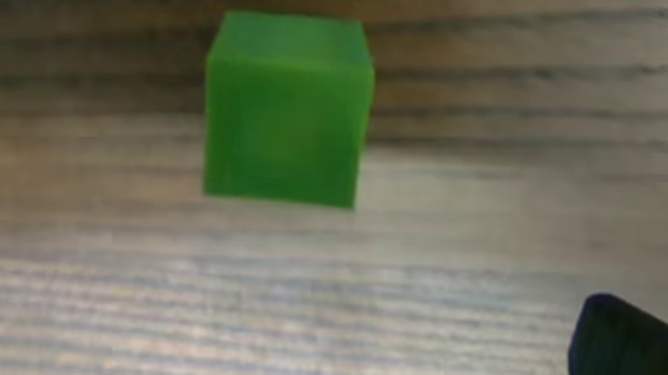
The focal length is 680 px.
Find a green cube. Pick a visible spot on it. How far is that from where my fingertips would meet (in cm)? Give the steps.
Where the fingertips would meet: pixel (243, 327), depth ≈ 9.9 cm
Green cube: pixel (289, 110), depth ≈ 10.4 cm
Forward = object depth − fingertip depth = 10.4 − 9.9 = 0.5 cm
Right of the fingertips ≈ 0.7 cm
Down from the fingertips ≈ -3.2 cm
Total distance = √(forward² + right² + down²) = √(0.5² + 0.7² + (-3.2)²) = 3.3 cm
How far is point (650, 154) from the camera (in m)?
0.132
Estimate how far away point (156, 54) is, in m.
0.132
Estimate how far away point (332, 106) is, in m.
0.104
